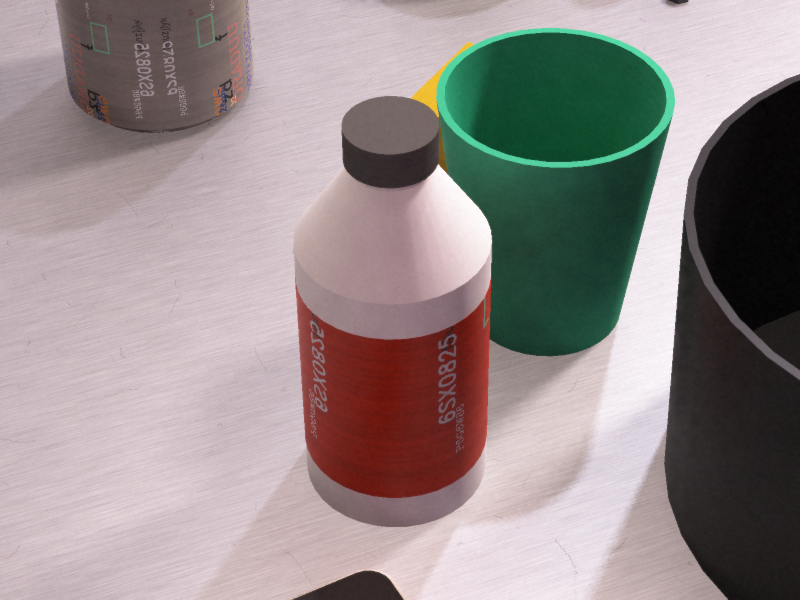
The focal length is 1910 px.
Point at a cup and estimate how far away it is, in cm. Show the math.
Position in the image: (556, 207)
Opposite edges: (492, 340), (573, 29)
Size in the image = √((573 - 492)² + (340 - 29)²) = 321 px
Real size ≈ 12.1 cm
Distance = focal length × real size / size in the image = 1910 × 12.1 / 321 = 72.0 cm
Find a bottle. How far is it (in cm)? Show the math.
Position in the image: (393, 324)
Opposite edges: (297, 311), (489, 311)
Size in the image = 489 - 297 = 192 px
Real size ≈ 6.2 cm
Distance = focal length × real size / size in the image = 1910 × 6.2 / 192 = 61.7 cm
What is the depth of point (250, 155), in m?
0.818
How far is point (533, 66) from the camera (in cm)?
71.5
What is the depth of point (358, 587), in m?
0.629
